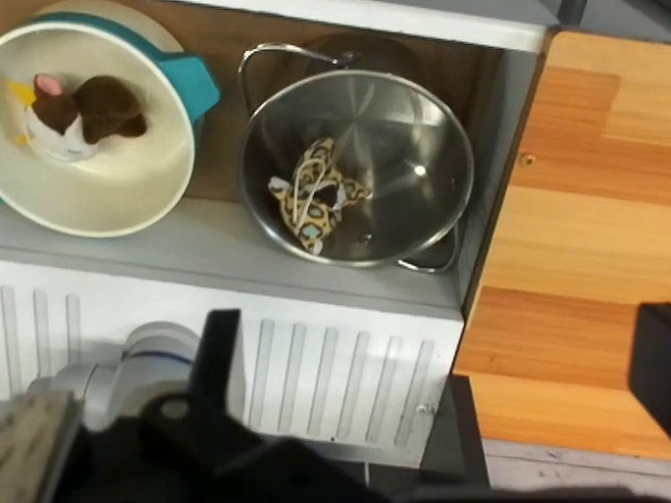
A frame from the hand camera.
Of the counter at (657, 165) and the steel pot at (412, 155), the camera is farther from the steel pot.
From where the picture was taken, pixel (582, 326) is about 15in away.
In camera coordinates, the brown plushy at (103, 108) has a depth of 15in.
